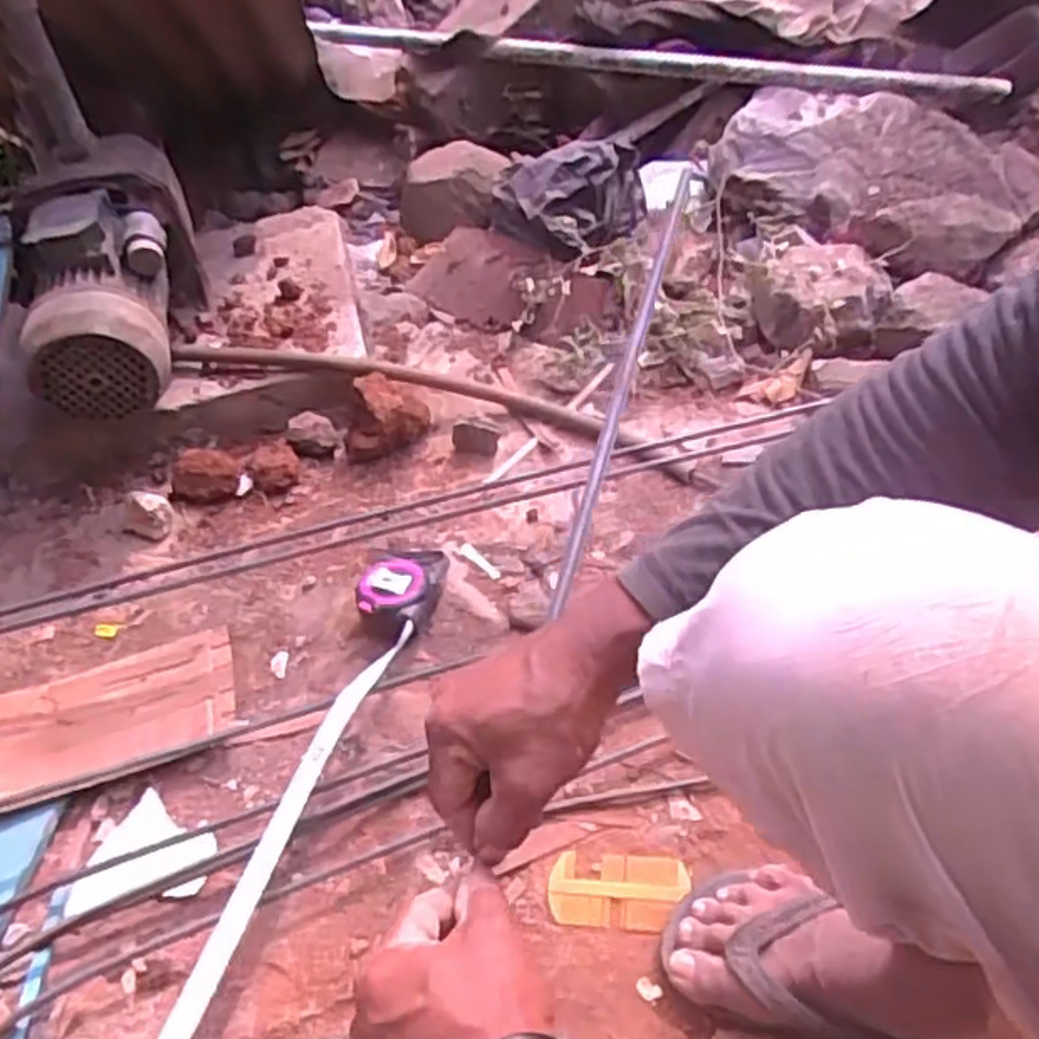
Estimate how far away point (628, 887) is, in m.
0.72
